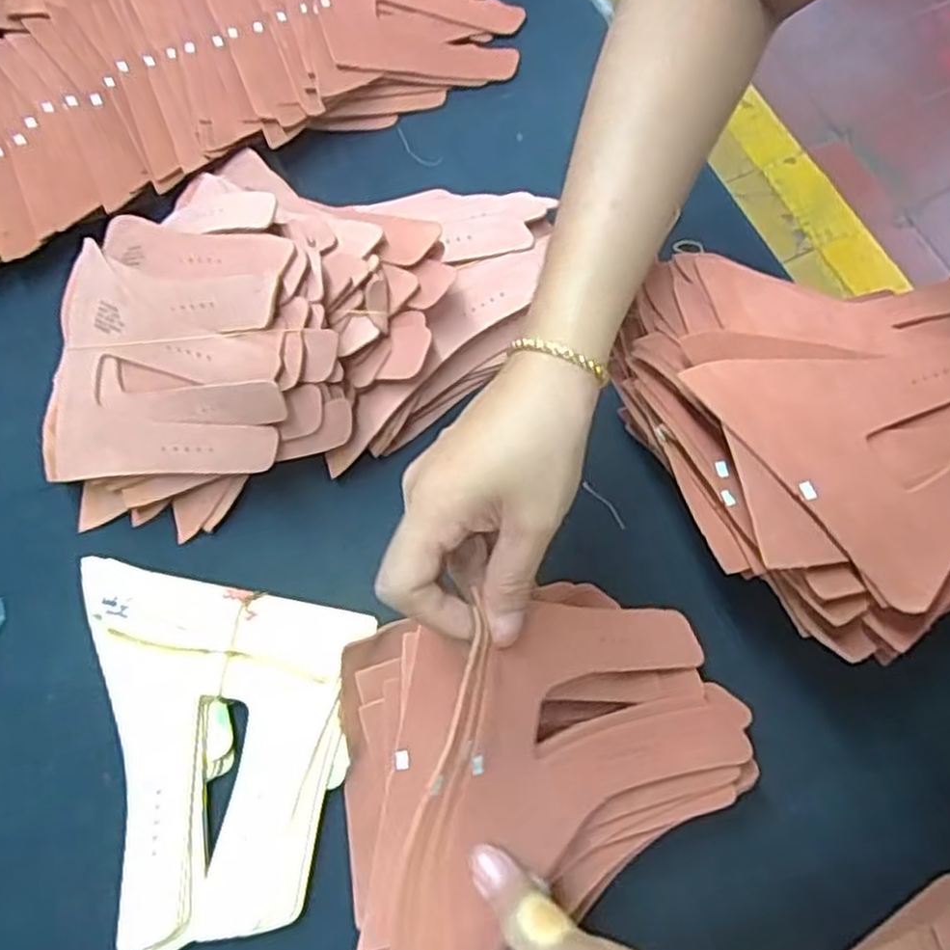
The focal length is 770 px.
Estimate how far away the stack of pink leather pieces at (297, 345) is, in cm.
46.8
